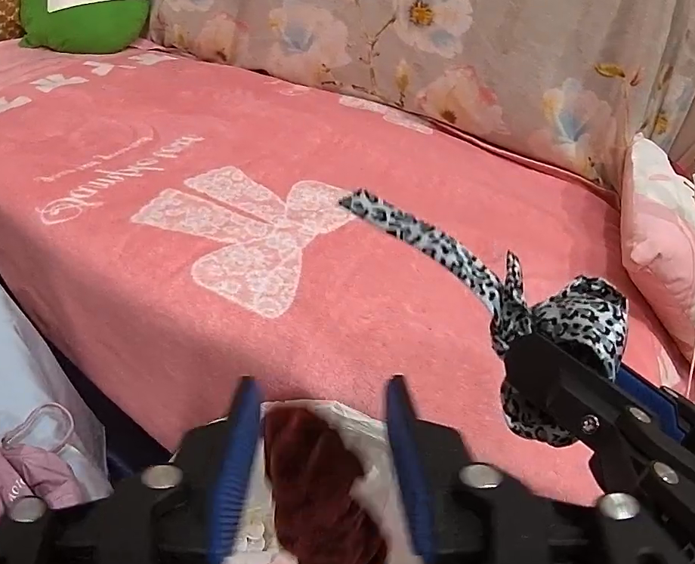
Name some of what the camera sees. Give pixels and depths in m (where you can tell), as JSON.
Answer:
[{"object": "dark red scrunchie", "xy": [323, 513]}, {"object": "pink pillow", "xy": [686, 266], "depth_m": 0.498}, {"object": "pink blanket", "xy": [240, 198], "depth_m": 0.557}]

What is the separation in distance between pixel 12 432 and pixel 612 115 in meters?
1.00

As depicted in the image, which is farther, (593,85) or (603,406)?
(593,85)

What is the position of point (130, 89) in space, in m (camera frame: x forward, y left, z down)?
(0.753, 0.406, -0.362)

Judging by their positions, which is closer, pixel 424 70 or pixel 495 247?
pixel 495 247

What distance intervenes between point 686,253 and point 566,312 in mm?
536

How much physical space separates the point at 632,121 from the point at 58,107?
103.3cm

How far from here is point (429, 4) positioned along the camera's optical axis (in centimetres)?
75.0

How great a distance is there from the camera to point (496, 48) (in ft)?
2.47

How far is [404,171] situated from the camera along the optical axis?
2.349 feet

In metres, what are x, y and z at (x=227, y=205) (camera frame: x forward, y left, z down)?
(0.540, 0.144, -0.091)

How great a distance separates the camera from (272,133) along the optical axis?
71.8cm

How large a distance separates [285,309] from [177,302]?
0.10 meters

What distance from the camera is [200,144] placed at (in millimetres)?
645

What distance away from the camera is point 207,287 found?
1.405 feet

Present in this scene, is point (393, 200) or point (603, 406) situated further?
point (393, 200)

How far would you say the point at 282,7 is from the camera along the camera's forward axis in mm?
857

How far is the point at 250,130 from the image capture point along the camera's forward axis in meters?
0.71
